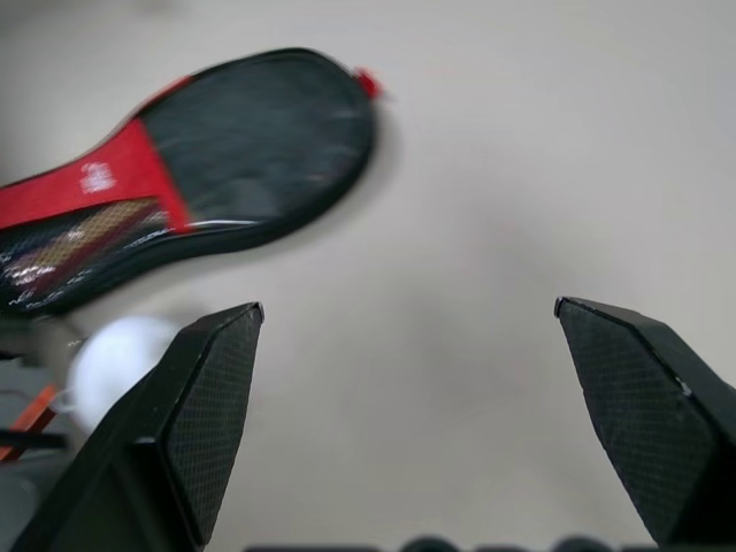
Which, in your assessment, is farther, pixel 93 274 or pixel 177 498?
pixel 93 274

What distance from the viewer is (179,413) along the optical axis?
0.203 ft

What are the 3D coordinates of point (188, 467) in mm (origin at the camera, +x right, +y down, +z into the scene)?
(-25, 27, 64)

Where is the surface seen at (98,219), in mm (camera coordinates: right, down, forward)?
(-167, -36, 286)

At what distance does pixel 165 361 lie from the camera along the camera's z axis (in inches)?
2.78

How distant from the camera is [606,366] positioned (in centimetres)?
8.3

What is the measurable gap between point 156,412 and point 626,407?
7.5cm

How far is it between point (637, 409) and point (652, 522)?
0.017 meters

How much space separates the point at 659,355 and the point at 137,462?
0.076 metres

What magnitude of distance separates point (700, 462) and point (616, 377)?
21 mm

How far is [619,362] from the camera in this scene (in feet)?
0.258

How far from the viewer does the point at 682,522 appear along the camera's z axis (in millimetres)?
64

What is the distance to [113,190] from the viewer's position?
294mm

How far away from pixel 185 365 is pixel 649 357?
0.072 meters

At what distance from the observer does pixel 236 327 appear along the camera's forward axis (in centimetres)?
8.6

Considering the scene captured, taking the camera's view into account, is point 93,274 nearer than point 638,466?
No

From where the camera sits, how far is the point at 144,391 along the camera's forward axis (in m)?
0.065

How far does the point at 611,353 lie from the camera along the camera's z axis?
0.081 metres

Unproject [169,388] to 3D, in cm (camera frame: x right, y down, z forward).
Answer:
(-2.8, 1.6, 6.5)
